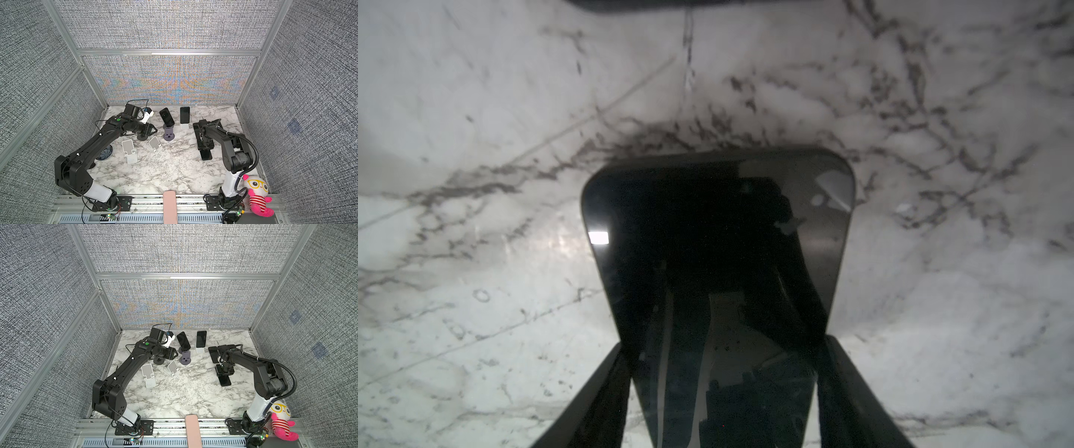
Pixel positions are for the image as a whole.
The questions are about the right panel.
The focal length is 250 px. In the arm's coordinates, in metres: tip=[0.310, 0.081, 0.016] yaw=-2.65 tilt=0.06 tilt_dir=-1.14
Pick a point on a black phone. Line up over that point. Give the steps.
Black phone: pixel (718, 217)
Spot straight below the gripper: (703, 357)
Error right in the picture ≈ 0.003 m
Error up in the picture ≈ 0.057 m
Picture right, in the arm's axes = (cos(yaw), sin(yaw)) = (cos(-2.65), sin(-2.65)) = (-0.882, -0.472)
Picture up, in the arm's axes = (-sin(yaw), cos(yaw)) = (0.472, -0.882)
Move = error right * picture right + error up * picture up = 0.003 * (-0.882, -0.472) + 0.057 * (0.472, -0.882) = (0.024, -0.052) m
Target = tip + move = (0.310, 0.081) + (0.024, -0.052) = (0.334, 0.029) m
Distance to move = sqrt(0.024^2 + (-0.052)^2) = 0.057 m
Lined up to begin with (within 0.02 m)? 0.057 >= 0.02, so no
